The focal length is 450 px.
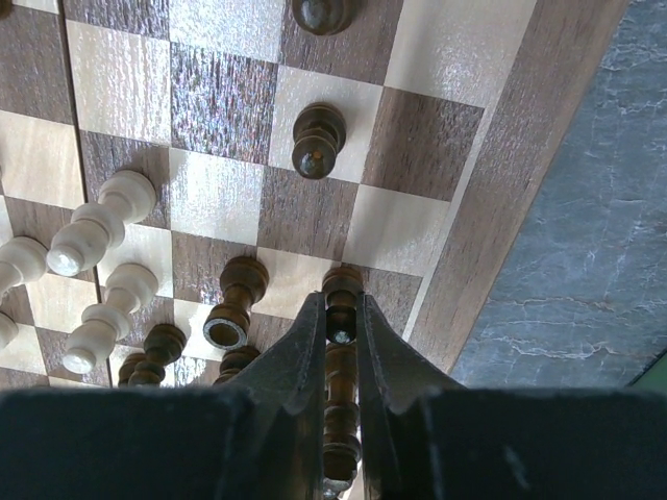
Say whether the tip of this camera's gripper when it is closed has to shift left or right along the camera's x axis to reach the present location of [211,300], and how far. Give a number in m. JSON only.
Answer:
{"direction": "left", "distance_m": 0.049}

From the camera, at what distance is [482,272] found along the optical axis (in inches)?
6.16

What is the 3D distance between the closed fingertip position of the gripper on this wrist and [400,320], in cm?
3.3

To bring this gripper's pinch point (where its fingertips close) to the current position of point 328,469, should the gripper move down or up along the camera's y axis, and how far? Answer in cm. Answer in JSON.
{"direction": "down", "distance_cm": 5.0}

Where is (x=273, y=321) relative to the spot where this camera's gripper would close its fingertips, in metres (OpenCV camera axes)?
(-0.026, 0.010, 0.027)

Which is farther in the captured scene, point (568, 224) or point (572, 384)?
point (572, 384)

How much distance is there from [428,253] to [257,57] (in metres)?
0.082

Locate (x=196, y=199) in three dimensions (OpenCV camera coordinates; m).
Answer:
(-0.045, -0.017, 0.149)

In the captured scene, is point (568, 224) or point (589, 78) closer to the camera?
point (589, 78)

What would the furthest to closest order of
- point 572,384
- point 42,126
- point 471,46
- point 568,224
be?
point 572,384 > point 568,224 > point 42,126 > point 471,46

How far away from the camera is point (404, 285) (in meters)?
0.162

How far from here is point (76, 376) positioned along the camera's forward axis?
0.203 m

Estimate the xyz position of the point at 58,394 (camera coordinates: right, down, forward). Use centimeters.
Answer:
(-2.1, 1.1, 3.5)

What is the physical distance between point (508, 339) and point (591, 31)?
0.134 metres

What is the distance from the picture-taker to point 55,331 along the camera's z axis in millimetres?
189

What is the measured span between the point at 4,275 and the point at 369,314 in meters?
0.124

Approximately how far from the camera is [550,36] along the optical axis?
0.115 meters

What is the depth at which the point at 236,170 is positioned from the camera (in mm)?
143

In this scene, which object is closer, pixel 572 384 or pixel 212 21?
pixel 212 21

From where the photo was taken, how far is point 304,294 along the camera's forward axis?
0.168m

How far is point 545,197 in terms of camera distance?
0.543ft

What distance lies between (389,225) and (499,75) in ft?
0.182

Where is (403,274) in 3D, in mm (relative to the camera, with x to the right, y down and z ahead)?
(25, 9, 159)

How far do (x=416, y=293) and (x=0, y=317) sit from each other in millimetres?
166

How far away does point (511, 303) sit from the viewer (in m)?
0.194

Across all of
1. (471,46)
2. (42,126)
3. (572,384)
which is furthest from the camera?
(572,384)
